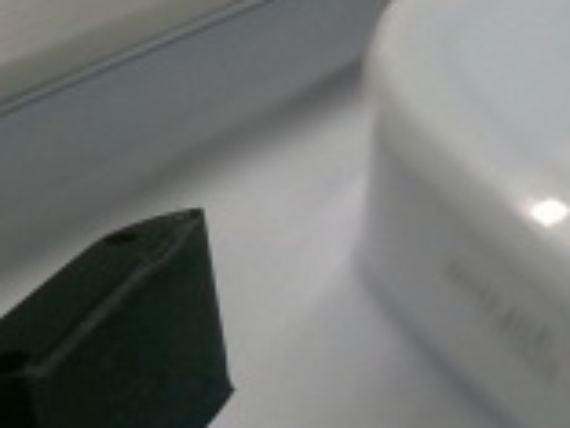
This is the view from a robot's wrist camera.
The front-to-back separation from the surface at 432,404 back to the surface at 206,16 is 6.7 centimeters.
The surface at 210,12 lies at roughly 23.5 centimeters from the camera.
The distance between the lens and the surface at 290,345 is 17.6 centimeters.
